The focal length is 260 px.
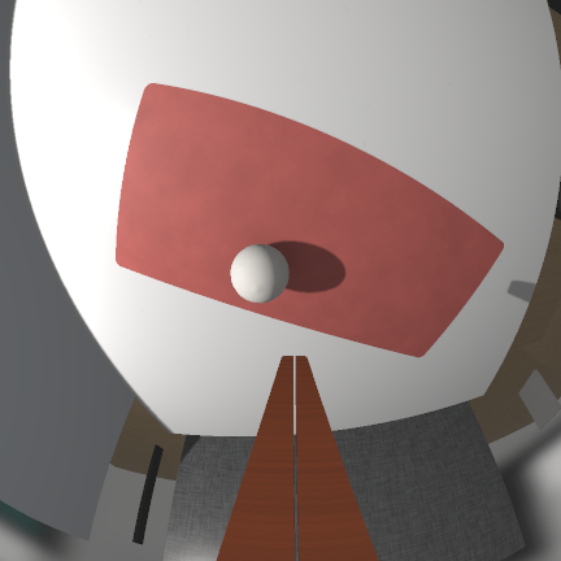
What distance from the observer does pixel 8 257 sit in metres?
0.32

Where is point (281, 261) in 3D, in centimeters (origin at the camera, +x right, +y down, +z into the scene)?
(0.1, -1.8, 24.4)

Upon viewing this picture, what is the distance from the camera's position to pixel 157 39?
0.533ft

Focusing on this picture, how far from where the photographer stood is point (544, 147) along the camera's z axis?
0.588 ft

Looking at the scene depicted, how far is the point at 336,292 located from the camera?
30.5 centimetres

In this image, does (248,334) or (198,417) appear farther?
(198,417)

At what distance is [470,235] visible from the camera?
256 millimetres

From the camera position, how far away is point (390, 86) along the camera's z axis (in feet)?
0.60

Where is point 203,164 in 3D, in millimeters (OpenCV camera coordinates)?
(-78, -114, 234)

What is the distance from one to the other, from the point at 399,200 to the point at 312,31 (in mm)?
193

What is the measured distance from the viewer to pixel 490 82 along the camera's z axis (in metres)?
0.16

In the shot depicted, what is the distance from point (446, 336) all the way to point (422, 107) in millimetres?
323

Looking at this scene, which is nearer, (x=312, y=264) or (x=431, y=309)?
(x=312, y=264)

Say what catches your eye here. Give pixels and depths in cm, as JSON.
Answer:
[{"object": "ball", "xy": [260, 273], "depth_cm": 23.2}]

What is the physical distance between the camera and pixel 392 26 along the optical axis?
0.15 meters

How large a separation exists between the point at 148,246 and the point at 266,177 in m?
0.16

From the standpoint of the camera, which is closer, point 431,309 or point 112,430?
point 431,309

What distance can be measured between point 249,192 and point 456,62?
26.3cm
